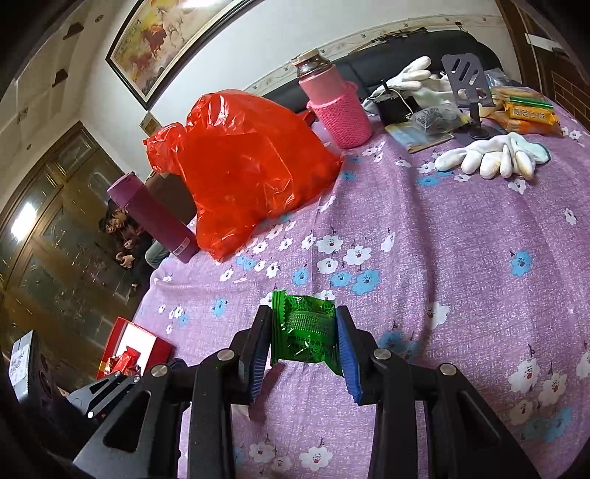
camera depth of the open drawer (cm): No open drawer in view
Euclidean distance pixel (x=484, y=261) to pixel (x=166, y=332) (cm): 43
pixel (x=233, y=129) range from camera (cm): 27
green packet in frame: Yes
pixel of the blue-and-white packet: Not in the image
